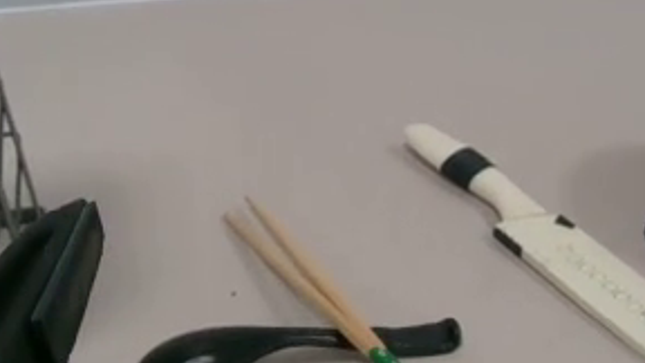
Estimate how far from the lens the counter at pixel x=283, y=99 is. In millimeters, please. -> 597 millimeters
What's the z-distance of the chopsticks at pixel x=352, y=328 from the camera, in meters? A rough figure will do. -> 0.35 meters
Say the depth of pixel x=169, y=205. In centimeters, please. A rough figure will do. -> 48 centimeters
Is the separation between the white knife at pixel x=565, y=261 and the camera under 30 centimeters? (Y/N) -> N
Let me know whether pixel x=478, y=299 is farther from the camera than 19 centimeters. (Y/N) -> Y
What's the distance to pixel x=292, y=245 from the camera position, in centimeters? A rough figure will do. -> 42 centimeters
